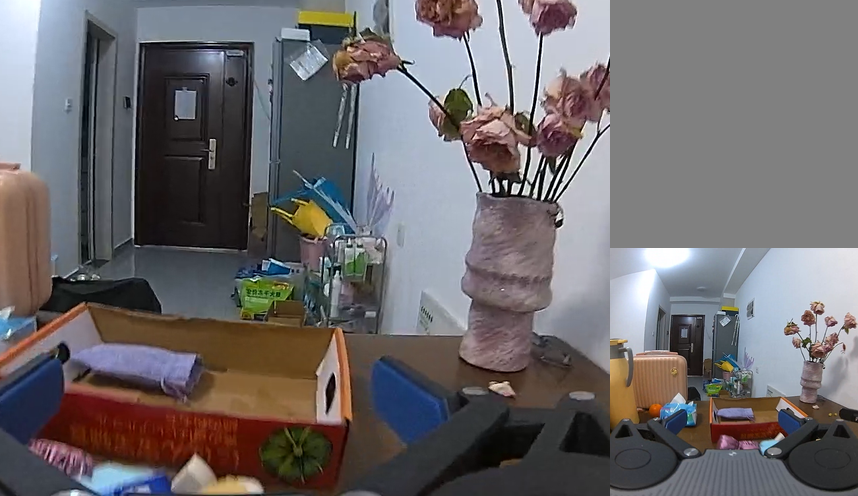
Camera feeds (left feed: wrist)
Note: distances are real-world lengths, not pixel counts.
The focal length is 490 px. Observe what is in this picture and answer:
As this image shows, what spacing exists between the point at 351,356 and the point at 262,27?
179.40 inches

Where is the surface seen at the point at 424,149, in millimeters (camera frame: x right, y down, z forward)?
(445, -358, 1755)

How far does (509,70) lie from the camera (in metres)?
0.552

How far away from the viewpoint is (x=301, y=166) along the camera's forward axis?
3.141 metres

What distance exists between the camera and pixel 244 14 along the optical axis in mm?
4513

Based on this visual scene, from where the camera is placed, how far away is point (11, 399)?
9.2 centimetres

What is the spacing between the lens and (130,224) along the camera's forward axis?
15.660 ft

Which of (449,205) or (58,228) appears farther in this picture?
(58,228)

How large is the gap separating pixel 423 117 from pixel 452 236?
0.533m

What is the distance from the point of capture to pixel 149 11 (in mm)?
4433

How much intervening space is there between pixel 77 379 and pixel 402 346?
1.522 ft

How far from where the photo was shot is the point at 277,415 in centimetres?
49.8

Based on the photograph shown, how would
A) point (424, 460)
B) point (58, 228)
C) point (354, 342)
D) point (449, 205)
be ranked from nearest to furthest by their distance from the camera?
point (424, 460) → point (354, 342) → point (449, 205) → point (58, 228)

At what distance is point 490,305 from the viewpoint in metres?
0.628

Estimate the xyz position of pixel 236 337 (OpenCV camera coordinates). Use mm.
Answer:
(-82, 110, 586)

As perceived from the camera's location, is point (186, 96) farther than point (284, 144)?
Yes

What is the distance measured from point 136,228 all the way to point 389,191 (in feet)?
11.001

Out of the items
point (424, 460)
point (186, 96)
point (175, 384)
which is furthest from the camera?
point (186, 96)

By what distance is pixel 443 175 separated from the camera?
5.064 ft

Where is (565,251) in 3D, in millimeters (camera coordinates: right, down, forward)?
(482, 6, 814)

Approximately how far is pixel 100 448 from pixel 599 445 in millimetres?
403

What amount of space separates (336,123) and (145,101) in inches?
96.96

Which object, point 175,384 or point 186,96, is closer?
point 175,384
